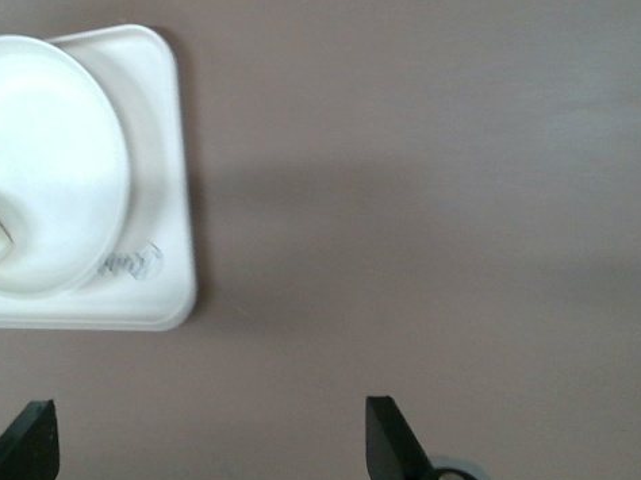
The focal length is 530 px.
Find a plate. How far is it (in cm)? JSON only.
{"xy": [19, 141], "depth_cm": 41.5}
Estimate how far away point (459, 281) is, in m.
0.330
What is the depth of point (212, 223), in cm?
37.5
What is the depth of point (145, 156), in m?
0.382
